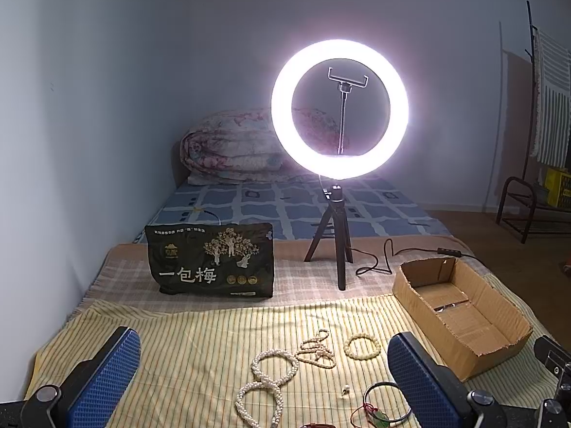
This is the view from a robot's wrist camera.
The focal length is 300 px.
1. Give me the longest visible dimension of the black snack bag. Answer in cm. No need to be exact. Digits only.
24
2. Estimate how far from the lens the black snack bag is. Answer in cm. No need to be exact. Digits only.
55
3. Work out how far the cardboard box at (469, 322) is from the black snack bag at (191, 258). Answer in cm. No need to be exact. Digits only.
54
